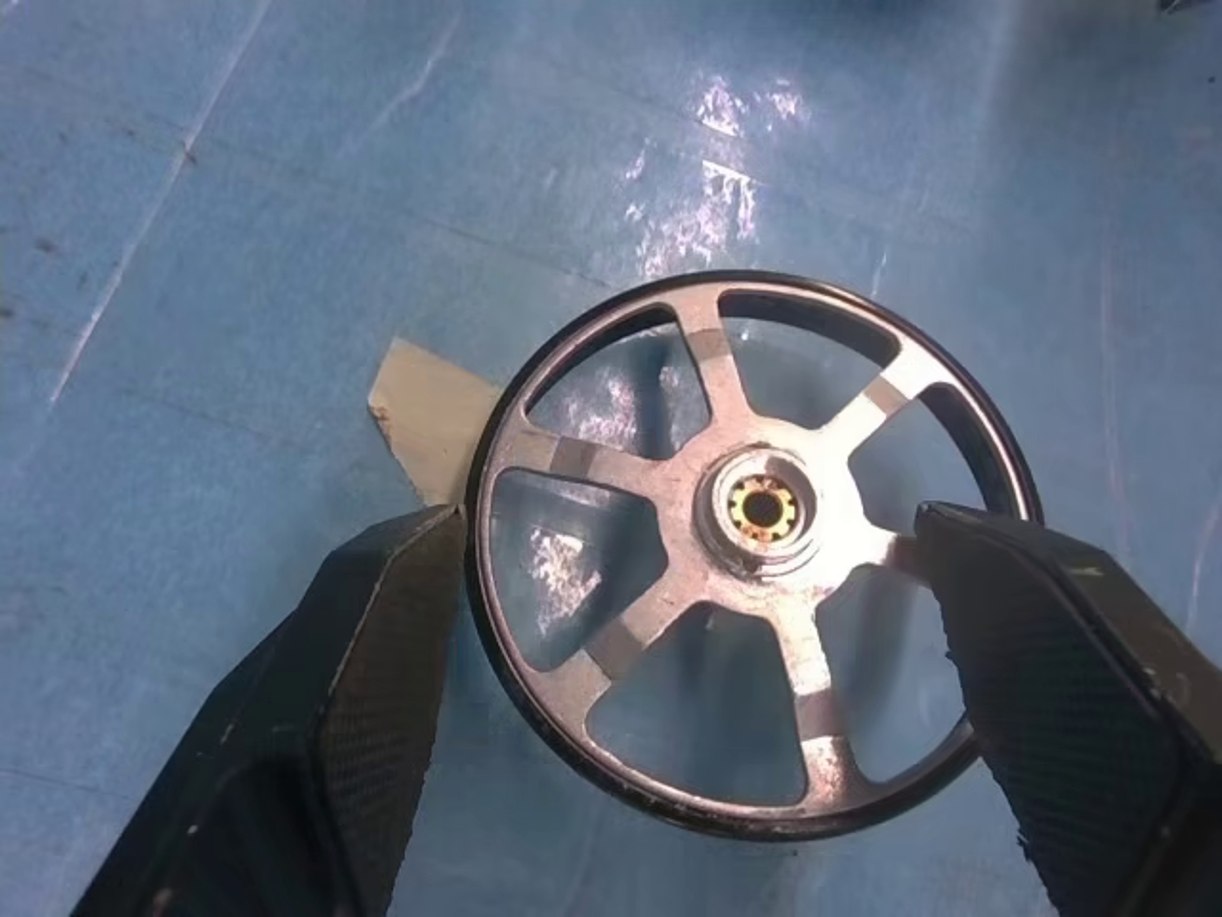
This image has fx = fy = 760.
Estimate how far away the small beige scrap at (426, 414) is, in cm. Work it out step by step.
Actual size: about 2.1 cm
Edge pixels: (405, 473), (446, 361)
Size in the image = sqrt((446 - 405)^2 + (473 - 361)^2) = 119 px
Distance = focal length * actual size / size in the image = 760 * 2.1 / 119 = 13.4 cm
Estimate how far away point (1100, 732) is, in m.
0.067
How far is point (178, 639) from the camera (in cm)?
12.1
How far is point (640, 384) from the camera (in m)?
0.139
